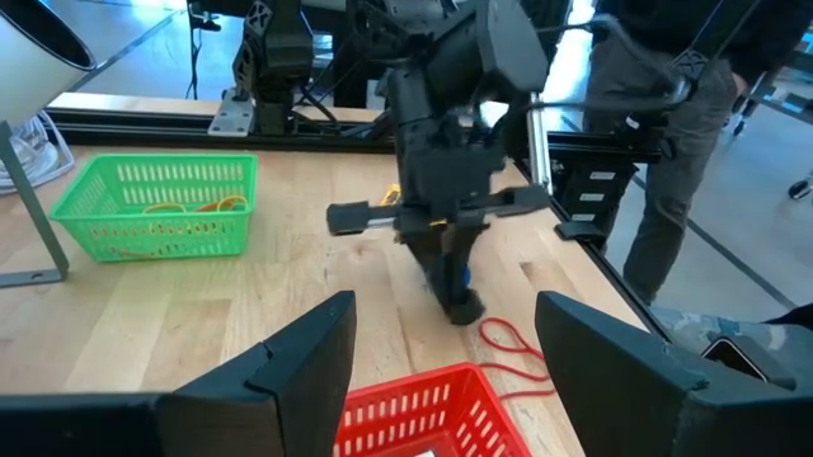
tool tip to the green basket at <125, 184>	43.6 cm
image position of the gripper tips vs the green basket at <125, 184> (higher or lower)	lower
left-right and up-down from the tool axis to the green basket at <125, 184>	30.3 cm to the left, 4.1 cm down
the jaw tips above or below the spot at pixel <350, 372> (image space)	above
